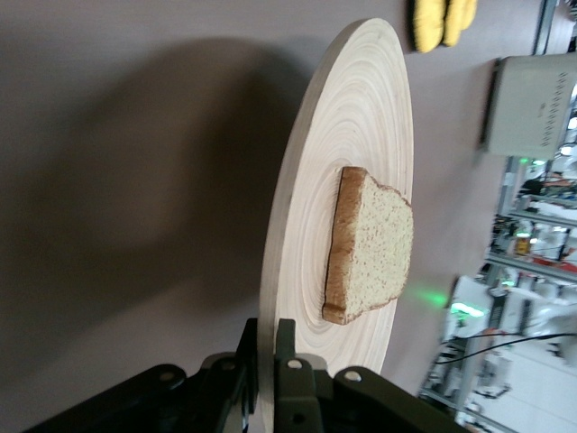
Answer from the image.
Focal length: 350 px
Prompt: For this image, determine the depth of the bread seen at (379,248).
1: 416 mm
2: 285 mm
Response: 2

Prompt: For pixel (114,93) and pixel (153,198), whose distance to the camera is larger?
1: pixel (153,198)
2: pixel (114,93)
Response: 1

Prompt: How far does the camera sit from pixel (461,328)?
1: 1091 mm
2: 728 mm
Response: 1

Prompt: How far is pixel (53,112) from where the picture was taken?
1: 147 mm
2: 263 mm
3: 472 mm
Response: 1

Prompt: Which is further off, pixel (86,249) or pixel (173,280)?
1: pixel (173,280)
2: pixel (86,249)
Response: 1

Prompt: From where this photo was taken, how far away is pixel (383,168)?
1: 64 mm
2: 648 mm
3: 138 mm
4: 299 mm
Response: 4

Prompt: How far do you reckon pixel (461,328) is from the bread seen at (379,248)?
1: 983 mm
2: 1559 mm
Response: 1

